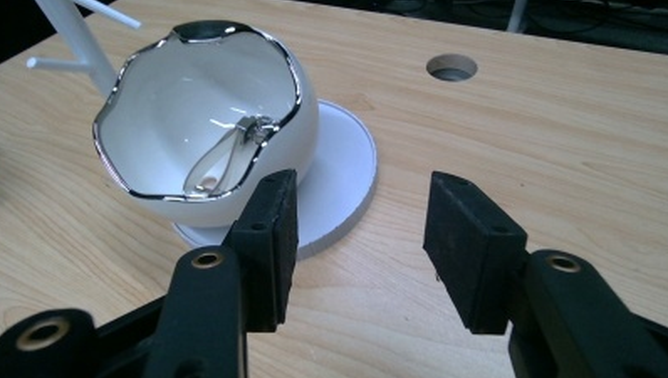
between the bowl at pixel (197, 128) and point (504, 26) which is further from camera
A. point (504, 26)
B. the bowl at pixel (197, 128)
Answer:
A.
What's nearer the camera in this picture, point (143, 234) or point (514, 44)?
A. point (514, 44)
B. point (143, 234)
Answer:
B.
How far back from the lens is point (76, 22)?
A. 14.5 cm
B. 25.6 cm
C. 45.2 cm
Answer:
B.
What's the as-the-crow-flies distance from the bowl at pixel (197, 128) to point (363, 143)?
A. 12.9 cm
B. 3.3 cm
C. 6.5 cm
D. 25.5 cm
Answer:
A.
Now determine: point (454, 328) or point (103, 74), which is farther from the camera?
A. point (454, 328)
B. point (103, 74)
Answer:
B.
